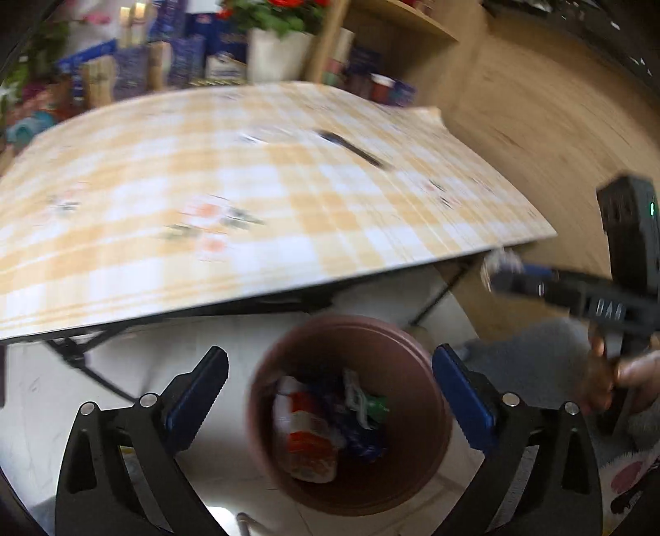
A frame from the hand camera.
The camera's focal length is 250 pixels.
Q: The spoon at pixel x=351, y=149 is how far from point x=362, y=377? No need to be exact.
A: 37 cm
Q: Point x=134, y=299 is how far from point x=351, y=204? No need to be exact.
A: 19 cm
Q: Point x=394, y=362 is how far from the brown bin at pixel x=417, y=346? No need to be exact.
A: 5 cm
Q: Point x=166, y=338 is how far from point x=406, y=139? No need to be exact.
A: 73 cm
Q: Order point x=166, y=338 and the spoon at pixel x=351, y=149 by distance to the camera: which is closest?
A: The spoon at pixel x=351, y=149
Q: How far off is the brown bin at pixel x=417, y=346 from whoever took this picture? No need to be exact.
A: 33 cm
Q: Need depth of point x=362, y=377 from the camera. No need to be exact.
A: 42 cm
